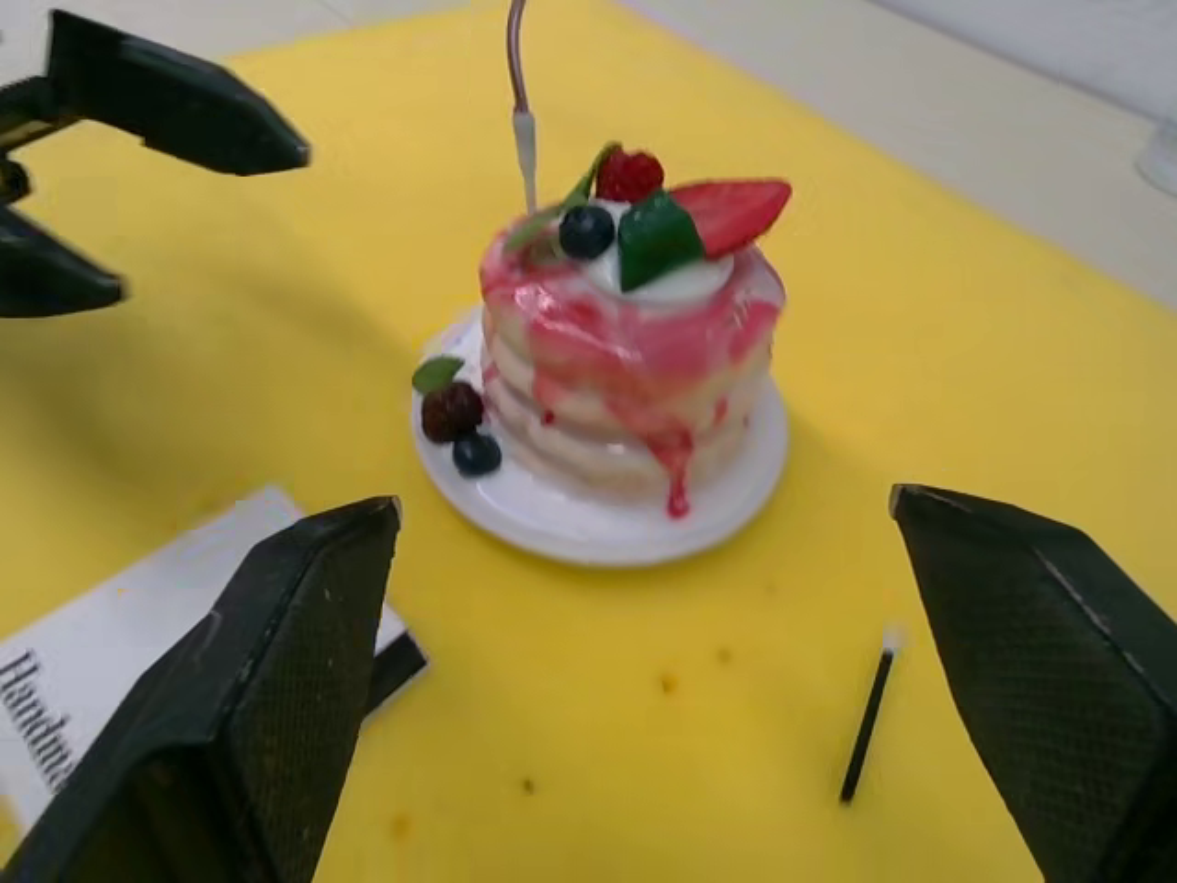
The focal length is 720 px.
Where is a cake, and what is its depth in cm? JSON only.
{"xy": [635, 298], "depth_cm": 17.3}
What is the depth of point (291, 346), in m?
0.256
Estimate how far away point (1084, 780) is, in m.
0.065
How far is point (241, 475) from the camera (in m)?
0.217
